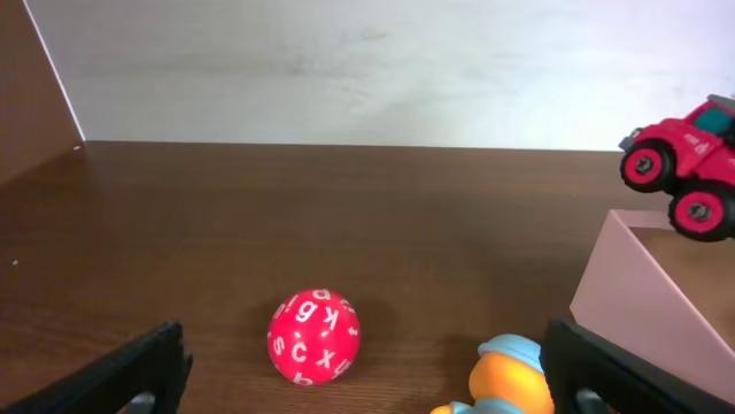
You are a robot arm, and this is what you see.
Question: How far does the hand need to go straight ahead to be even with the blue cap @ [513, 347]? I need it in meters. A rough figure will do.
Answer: Approximately 0.10 meters.

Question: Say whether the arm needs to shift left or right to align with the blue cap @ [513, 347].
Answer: I'd say right.

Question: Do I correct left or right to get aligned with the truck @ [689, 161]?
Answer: For the truck @ [689, 161], it's right.

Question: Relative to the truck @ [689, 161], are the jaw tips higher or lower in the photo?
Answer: In the photo, the jaw tips appear lower than the truck @ [689, 161].

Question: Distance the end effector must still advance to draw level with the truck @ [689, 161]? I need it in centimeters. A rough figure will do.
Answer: 13 centimeters ahead.

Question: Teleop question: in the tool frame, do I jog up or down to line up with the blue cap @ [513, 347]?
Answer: Shift down.

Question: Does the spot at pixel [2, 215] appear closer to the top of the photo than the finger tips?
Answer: Yes.

